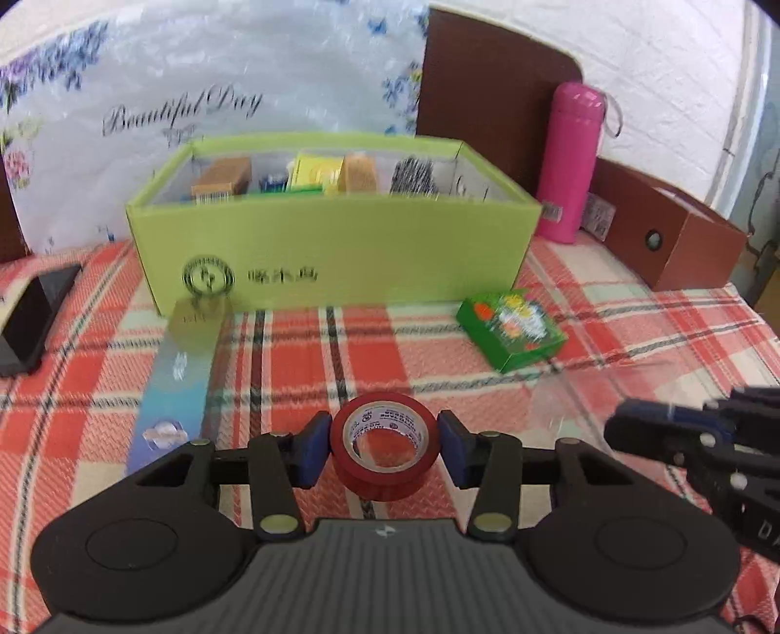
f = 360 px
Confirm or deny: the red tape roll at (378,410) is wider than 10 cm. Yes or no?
No

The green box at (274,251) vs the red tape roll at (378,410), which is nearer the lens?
The red tape roll

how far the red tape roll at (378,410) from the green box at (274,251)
125 mm

